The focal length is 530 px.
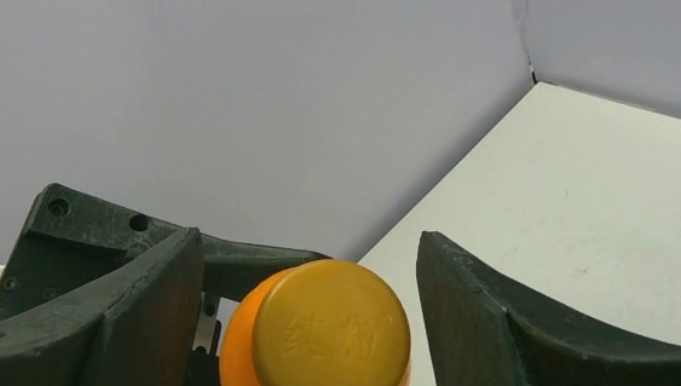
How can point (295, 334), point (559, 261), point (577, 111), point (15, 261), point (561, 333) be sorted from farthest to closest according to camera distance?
1. point (577, 111)
2. point (559, 261)
3. point (15, 261)
4. point (295, 334)
5. point (561, 333)

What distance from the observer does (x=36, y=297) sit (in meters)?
0.20

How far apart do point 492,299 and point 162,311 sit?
0.219ft

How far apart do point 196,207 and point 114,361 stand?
62.1cm

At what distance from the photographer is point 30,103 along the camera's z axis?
53.4 cm

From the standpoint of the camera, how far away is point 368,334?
0.13 m

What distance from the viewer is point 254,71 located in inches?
26.00

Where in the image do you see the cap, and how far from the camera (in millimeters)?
[330, 324], 132 millimeters

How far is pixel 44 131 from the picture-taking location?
551 millimetres

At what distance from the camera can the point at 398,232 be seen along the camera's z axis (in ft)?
2.86

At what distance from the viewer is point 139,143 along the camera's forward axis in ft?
2.01

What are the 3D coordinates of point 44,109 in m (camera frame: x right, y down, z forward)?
(-0.317, -0.089, 0.543)

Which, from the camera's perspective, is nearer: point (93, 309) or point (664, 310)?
point (93, 309)

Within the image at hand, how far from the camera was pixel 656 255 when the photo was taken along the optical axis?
2.174 feet

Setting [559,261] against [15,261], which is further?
[559,261]

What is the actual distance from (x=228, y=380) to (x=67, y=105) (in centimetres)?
49.5

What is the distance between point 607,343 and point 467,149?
88.6 centimetres

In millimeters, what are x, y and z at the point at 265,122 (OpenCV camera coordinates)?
(-100, -94, 696)
